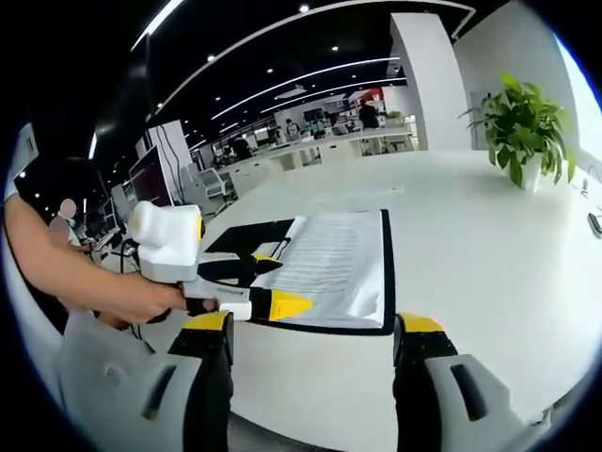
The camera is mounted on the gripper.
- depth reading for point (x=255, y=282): 12.9 inches.
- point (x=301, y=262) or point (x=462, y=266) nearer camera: Point (x=462, y=266).
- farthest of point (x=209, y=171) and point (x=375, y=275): Point (x=209, y=171).
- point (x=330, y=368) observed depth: 7.0 inches.
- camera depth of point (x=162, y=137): 126.0 inches.
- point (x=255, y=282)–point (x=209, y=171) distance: 130.7 inches.
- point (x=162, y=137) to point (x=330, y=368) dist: 198.6 inches.
